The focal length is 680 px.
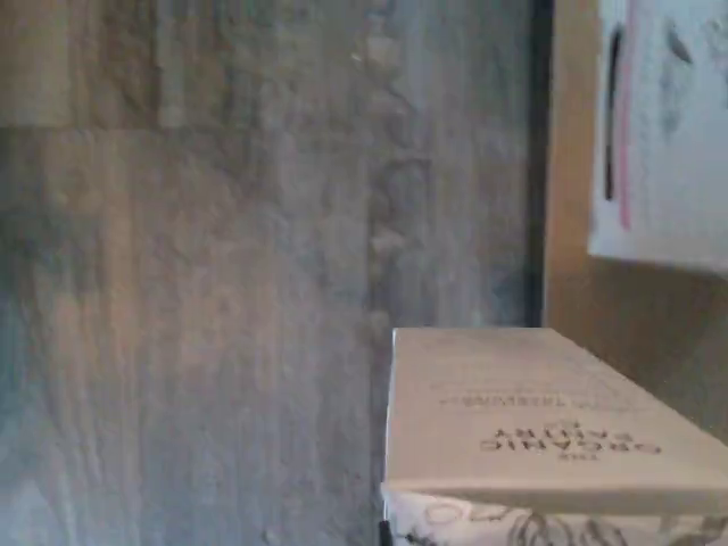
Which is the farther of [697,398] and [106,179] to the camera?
[106,179]

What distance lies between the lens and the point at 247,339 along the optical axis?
1.378ft

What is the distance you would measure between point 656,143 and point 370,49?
0.212 metres

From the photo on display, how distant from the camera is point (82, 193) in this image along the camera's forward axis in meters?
0.418

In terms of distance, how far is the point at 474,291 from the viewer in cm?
41.2

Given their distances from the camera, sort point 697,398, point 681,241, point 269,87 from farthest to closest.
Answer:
point 269,87 > point 697,398 > point 681,241

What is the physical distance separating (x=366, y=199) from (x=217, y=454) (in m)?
0.183

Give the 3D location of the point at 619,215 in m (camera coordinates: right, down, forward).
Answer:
(0.101, -0.029, 0.284)

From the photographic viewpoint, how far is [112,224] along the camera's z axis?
16.48 inches

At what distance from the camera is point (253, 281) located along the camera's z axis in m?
0.417

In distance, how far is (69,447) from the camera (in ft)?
1.419

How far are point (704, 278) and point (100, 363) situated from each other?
1.134ft

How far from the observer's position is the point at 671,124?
22.3 cm

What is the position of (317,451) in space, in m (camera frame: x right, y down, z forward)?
(-0.035, 0.102, 0.424)

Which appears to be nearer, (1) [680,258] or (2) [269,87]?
(1) [680,258]

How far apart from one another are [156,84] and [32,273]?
139 millimetres

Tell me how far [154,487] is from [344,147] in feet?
0.792

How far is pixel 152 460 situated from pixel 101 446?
0.033 m

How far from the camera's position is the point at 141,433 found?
0.429 meters

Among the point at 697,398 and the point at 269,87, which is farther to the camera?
the point at 269,87

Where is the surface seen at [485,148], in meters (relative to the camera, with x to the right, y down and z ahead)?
(0.066, -0.081, 0.405)

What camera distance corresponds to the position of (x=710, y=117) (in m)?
0.193

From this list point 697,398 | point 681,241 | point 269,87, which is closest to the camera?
point 681,241
